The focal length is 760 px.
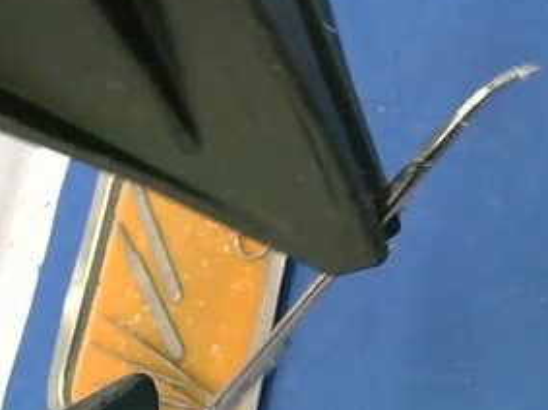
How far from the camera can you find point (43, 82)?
133 millimetres

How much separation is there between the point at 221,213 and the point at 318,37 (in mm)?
35

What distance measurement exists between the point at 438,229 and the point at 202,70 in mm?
304

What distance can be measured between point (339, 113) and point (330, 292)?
0.319m

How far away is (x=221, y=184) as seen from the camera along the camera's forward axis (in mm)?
133

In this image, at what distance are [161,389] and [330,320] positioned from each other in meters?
0.131

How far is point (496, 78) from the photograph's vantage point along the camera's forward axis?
41.1 centimetres

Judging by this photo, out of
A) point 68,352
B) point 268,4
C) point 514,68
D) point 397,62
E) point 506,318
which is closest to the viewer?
point 268,4

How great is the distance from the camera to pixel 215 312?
19.33 inches

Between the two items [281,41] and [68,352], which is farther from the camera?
[68,352]

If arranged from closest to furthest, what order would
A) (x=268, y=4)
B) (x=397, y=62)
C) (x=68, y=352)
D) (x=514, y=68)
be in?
(x=268, y=4), (x=514, y=68), (x=397, y=62), (x=68, y=352)

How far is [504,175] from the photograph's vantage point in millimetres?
390

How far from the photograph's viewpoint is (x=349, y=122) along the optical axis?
13.3cm

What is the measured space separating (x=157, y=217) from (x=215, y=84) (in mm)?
438

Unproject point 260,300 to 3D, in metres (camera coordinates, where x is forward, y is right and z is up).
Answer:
(0.469, -0.007, -0.059)

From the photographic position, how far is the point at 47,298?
0.607 m

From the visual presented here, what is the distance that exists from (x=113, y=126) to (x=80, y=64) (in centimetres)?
1.1

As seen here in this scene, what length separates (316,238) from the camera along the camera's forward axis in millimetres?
133

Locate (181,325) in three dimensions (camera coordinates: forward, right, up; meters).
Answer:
(0.507, -0.059, -0.079)

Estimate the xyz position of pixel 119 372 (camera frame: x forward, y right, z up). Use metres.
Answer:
(0.528, -0.102, -0.113)

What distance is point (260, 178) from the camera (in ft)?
0.428

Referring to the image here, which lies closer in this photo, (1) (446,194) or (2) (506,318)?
(2) (506,318)

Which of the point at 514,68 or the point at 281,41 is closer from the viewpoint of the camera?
the point at 281,41
